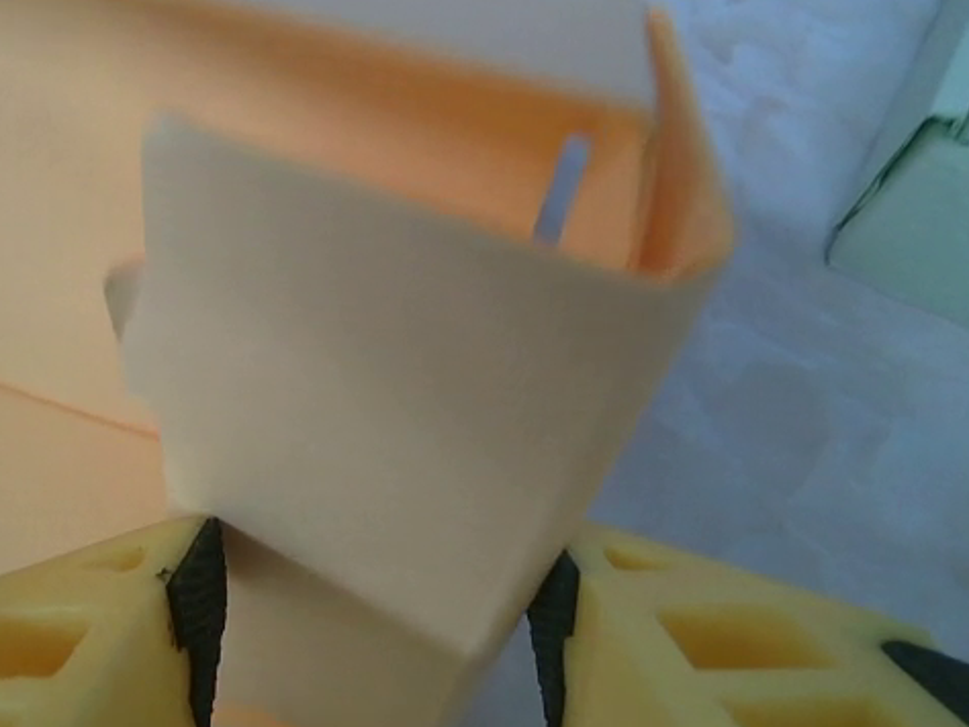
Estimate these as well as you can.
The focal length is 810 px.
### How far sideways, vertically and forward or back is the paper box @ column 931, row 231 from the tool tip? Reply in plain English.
The hand-frame displacement from the fingertips to the paper box @ column 931, row 231 is 107 mm to the right, 10 mm up and 72 mm forward.

